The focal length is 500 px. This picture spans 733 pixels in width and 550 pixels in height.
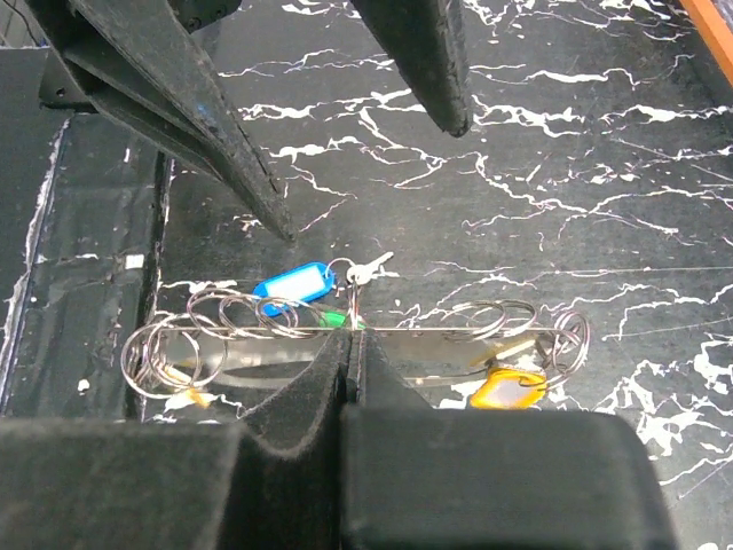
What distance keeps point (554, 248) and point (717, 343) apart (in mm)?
109

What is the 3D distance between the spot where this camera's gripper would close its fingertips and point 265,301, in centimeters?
14.1

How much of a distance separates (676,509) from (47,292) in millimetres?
361

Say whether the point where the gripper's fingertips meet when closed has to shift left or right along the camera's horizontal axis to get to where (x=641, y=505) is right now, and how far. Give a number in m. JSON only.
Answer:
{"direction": "right", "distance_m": 0.021}

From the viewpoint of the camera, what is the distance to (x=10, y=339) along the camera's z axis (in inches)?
10.66

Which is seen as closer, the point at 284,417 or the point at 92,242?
the point at 284,417

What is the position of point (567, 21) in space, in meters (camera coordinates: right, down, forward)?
(0.163, -0.205, 0.397)

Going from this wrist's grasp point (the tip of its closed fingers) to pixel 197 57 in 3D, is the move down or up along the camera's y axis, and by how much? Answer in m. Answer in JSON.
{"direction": "up", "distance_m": 0.070}

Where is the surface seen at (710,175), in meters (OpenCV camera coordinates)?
(0.241, -0.069, 0.339)

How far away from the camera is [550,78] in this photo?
37.0 centimetres

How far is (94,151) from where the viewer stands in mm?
327

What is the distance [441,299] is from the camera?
29.1 cm

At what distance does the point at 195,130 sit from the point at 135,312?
0.595 ft

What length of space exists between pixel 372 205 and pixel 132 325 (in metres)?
0.158

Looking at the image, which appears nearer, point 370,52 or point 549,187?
point 549,187

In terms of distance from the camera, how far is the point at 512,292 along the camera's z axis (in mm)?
295

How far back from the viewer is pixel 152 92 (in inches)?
5.38

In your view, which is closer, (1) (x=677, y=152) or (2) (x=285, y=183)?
(2) (x=285, y=183)

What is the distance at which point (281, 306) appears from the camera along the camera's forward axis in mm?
281

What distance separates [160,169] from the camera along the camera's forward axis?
1.060 ft

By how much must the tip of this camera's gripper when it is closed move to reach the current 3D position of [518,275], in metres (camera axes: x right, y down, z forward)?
(0.097, -0.019, 0.151)

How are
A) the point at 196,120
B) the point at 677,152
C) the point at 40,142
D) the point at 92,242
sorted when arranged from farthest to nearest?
the point at 677,152 > the point at 40,142 > the point at 92,242 > the point at 196,120

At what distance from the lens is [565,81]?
36.9 centimetres

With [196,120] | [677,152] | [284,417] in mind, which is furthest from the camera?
[677,152]

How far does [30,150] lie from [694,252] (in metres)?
0.432

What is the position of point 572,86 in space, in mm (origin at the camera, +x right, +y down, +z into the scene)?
(154, -141, 368)

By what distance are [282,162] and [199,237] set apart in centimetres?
7.3
